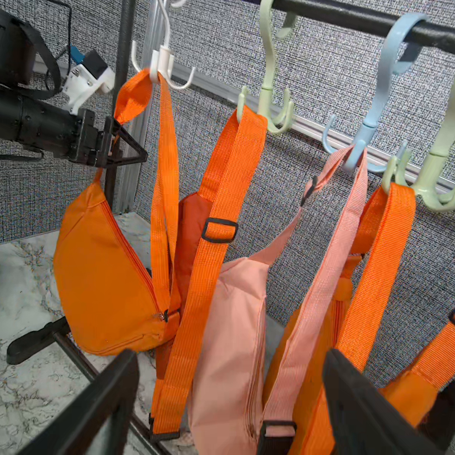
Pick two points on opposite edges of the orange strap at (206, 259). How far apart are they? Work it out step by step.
Actual size ≈ 44.6 cm
Edges: (154, 434), (251, 111)
Size in the image = √((251 - 154)² + (434 - 111)²) = 337 px
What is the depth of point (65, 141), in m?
0.329
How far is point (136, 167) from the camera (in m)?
0.868
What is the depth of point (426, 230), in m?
0.531
